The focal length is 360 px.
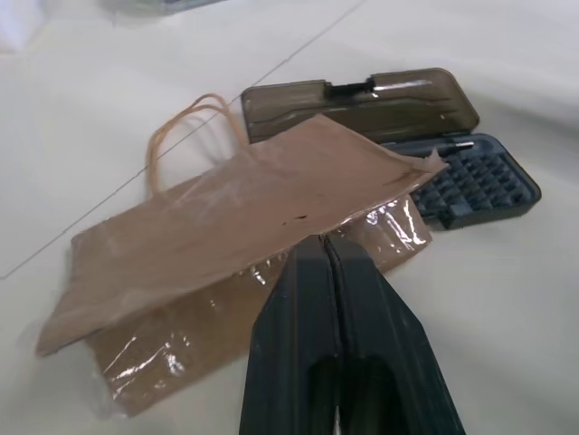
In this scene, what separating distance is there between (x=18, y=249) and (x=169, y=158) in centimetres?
12.4

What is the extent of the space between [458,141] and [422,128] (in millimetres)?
34

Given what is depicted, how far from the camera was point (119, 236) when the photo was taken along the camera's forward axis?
0.761 ft

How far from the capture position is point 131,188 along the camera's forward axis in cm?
27.6

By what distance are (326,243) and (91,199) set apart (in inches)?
9.54

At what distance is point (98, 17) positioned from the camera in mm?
451

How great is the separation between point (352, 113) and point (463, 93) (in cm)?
10.7

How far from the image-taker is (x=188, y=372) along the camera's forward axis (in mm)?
188

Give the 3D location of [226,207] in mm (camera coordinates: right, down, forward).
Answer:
(-40, -8, 229)

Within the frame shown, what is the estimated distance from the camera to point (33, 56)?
0.40 meters

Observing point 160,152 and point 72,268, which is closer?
point 72,268

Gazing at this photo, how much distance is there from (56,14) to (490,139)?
533 mm

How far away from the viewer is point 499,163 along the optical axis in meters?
0.28

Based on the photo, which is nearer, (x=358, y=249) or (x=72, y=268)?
(x=358, y=249)

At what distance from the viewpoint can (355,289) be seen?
0.225 ft

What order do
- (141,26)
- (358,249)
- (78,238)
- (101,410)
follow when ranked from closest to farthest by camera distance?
(358,249) → (101,410) → (78,238) → (141,26)

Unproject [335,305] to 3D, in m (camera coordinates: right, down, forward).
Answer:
(0.009, 0.016, 0.067)

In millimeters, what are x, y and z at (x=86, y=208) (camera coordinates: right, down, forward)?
(-150, -8, 264)

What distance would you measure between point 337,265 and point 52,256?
0.24m

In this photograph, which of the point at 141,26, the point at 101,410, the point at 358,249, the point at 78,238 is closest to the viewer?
the point at 358,249

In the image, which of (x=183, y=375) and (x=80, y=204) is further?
(x=80, y=204)

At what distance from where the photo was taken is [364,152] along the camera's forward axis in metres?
0.24

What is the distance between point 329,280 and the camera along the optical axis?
0.236 ft
